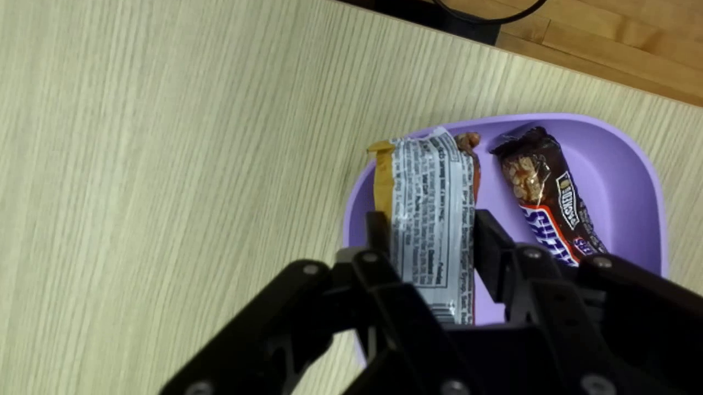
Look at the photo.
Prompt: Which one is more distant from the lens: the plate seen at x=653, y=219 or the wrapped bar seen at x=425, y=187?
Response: plate

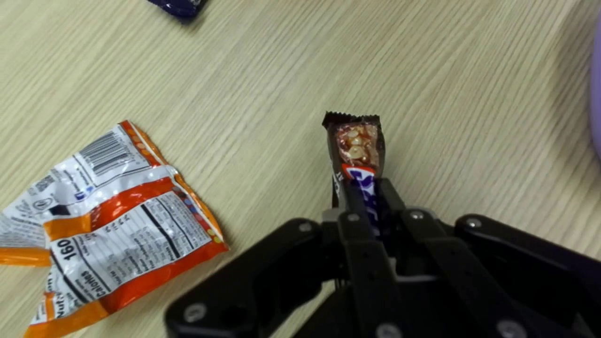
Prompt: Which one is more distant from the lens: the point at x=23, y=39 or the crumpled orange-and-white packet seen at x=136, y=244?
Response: point at x=23, y=39

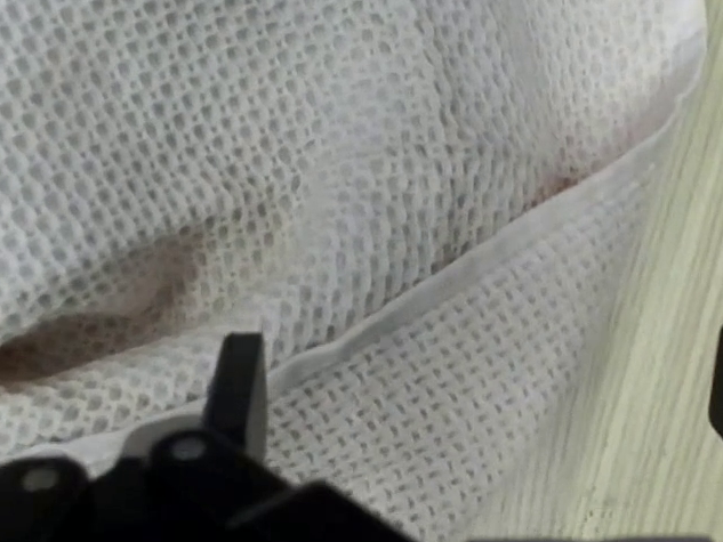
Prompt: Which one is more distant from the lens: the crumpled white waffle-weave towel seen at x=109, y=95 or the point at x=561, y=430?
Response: point at x=561, y=430

